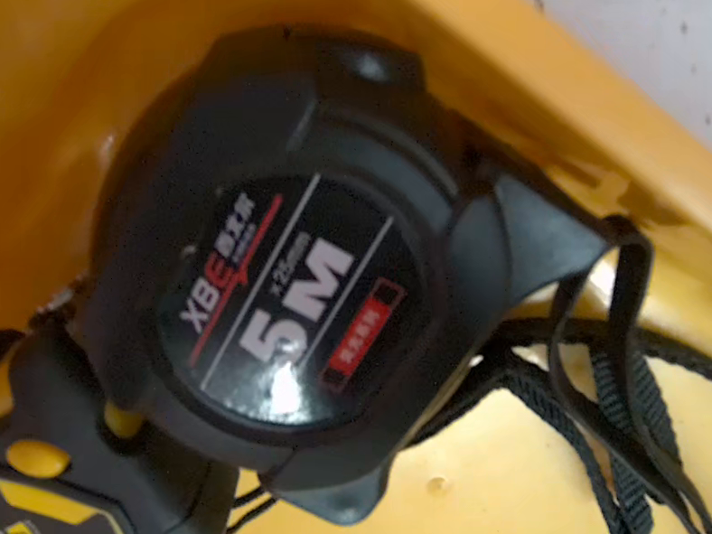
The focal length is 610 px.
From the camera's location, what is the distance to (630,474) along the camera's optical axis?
14.1 centimetres

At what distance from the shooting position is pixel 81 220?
0.126m

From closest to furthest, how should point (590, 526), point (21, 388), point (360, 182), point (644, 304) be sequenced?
point (360, 182)
point (21, 388)
point (644, 304)
point (590, 526)

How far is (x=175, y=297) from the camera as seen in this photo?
0.089 meters

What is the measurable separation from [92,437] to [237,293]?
1.73 inches

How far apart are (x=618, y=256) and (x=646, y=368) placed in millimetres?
27

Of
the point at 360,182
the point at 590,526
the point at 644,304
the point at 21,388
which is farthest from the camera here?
the point at 590,526

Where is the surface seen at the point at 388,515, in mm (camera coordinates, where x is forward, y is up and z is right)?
(154, -57, 8)

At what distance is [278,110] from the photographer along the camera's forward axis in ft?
0.257

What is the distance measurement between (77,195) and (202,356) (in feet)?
0.177

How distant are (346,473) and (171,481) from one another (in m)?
0.037

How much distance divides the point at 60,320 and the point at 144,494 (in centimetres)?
3.4

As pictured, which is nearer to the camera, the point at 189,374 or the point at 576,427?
the point at 189,374

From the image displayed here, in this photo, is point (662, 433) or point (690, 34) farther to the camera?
point (662, 433)

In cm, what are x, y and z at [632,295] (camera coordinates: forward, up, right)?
(12.4, -0.5, 5.4)

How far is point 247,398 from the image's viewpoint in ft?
0.310

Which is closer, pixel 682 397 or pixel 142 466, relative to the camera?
pixel 142 466

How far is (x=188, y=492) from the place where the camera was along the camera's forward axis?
0.384ft

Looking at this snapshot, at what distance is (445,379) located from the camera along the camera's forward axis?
93 millimetres

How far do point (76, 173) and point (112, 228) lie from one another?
0.041m

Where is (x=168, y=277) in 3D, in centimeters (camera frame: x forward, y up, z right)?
(8.8, -0.1, -2.8)

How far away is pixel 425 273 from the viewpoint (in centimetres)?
8.5

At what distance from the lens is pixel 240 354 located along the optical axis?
0.301 feet
